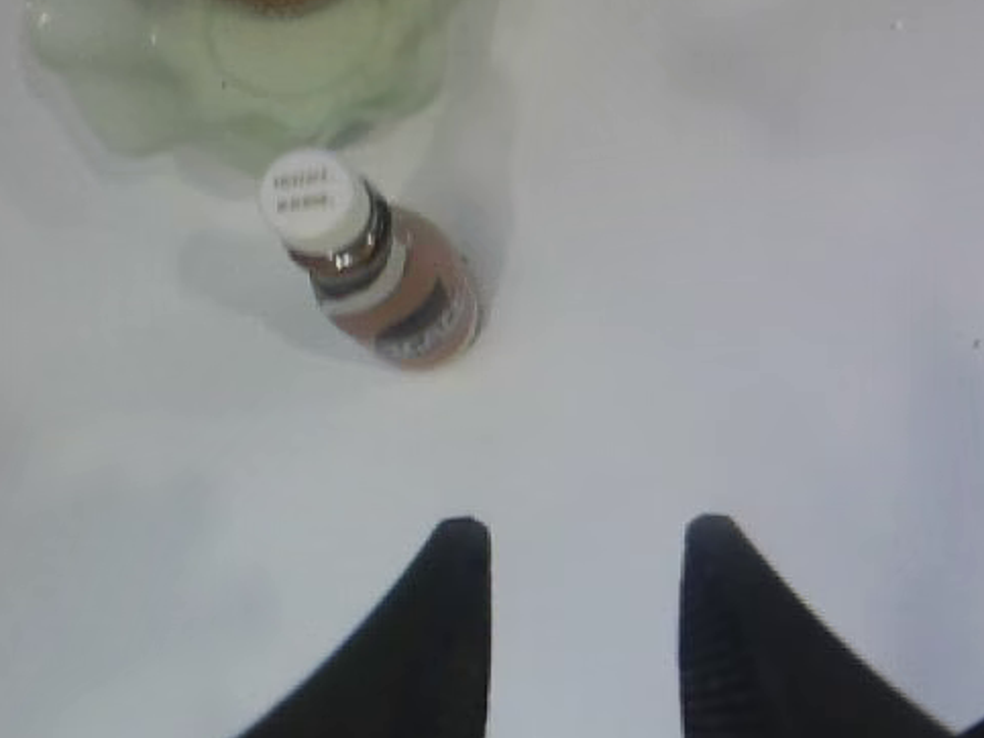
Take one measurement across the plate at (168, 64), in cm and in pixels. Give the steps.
Physical size ≈ 19.1 cm
Edges: (27, 20), (449, 20)
Apparent size = 449 - 27 = 422 px
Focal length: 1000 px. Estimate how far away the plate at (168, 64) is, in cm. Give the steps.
Distance = focal length · physical size / apparent size = 1000 · 19.1 / 422 = 45.3 cm
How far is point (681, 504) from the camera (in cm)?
43.9
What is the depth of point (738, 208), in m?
0.468
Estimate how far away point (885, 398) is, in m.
0.442
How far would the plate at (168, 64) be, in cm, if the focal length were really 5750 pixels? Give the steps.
Distance = focal length · physical size / apparent size = 5750 · 19.1 / 422 = 260.2 cm
